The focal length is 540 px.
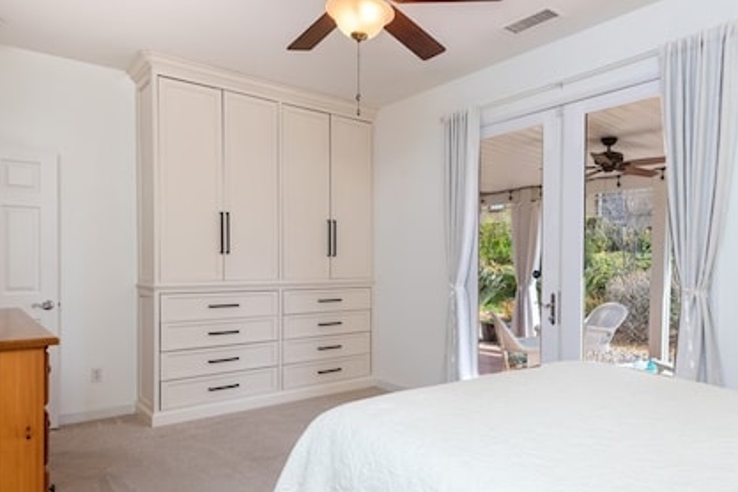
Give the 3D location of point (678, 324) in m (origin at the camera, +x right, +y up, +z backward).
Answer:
(1.69, -0.43, -2.81)

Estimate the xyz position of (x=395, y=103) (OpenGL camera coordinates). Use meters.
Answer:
(0.26, 1.28, -5.04)

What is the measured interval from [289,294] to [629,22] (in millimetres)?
3148

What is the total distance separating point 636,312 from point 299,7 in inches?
104

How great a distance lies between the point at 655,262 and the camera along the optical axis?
3.02 metres

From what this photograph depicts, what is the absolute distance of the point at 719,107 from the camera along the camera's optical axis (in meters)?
2.70

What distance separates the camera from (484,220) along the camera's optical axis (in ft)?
13.5

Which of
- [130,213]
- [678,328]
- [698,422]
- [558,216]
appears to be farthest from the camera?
[130,213]

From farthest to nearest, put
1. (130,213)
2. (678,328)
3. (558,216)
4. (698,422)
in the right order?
(130,213) → (558,216) → (678,328) → (698,422)

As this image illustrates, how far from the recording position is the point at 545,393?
173 cm

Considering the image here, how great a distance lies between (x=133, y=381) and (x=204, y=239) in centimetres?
126

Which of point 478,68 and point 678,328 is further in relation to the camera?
point 478,68

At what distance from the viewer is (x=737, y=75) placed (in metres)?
2.65

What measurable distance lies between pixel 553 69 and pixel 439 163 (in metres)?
1.20

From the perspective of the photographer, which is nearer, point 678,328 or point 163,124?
point 678,328

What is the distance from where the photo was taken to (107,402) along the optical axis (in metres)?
4.19

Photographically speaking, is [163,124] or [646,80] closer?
[646,80]

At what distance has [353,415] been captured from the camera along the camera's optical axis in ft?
4.88

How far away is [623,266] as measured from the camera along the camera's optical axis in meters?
3.19

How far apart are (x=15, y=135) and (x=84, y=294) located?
3.83 ft

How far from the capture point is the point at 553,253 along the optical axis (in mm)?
3580

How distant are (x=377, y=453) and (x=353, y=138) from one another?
4.13m

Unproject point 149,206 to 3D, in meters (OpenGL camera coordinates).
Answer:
(-1.59, 0.27, -4.12)
